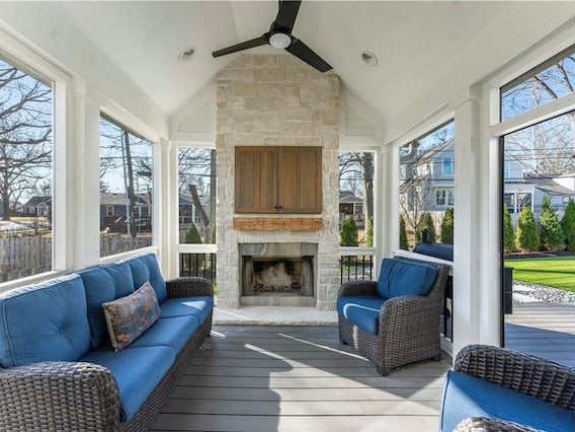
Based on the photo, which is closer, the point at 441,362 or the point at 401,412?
the point at 401,412

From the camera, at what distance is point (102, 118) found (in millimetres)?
3179

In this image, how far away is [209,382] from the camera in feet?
8.62

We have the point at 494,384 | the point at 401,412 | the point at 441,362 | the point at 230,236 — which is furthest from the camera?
the point at 230,236

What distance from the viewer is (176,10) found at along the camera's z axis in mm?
2941

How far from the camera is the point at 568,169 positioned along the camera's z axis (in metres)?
2.05

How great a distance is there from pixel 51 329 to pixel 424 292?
2.91 meters

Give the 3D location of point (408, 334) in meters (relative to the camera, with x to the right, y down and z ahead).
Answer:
(1.09, 1.06, 2.90)

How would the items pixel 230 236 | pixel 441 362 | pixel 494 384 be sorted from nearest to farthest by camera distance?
1. pixel 494 384
2. pixel 441 362
3. pixel 230 236

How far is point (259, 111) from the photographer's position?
14.8 ft

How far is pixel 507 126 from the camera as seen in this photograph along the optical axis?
7.93 feet

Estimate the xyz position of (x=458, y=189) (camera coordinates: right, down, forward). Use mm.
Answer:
(1552, -244, 2931)

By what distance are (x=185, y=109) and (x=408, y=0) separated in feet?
10.7

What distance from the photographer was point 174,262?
15.7ft

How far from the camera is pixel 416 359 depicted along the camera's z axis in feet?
9.72

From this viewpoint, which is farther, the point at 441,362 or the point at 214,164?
the point at 214,164

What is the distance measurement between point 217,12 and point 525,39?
2746 millimetres

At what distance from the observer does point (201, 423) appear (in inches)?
83.3

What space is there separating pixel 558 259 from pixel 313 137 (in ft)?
10.2

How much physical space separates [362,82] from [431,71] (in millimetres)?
1130

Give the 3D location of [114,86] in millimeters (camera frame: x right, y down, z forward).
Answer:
(-1669, -1248, 3082)

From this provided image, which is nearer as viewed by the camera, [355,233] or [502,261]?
[502,261]

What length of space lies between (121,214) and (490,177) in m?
3.65
